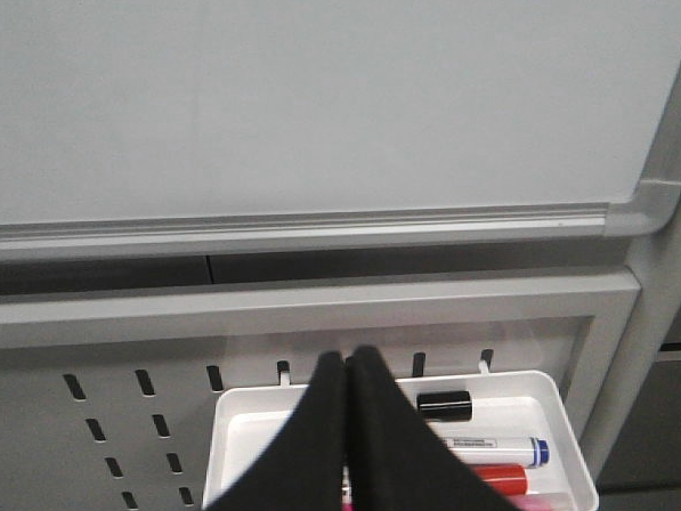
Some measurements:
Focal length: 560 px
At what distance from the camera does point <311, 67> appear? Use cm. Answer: around 21.2 cm
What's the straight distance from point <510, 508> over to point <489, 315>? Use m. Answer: around 0.243 m
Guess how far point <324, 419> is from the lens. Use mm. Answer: around 86 mm
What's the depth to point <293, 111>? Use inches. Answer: around 8.8 in
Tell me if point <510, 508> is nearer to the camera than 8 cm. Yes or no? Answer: yes
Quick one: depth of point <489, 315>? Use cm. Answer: around 30.0 cm
